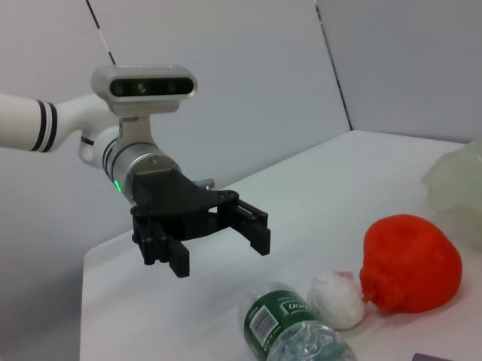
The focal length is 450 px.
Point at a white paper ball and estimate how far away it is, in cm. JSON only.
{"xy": [338, 298], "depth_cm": 39.3}
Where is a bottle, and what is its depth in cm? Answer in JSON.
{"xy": [290, 331], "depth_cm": 32.8}
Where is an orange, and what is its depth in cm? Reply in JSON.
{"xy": [410, 263], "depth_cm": 36.7}
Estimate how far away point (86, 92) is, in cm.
80.3
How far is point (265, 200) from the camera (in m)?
0.765
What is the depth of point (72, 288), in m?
0.862
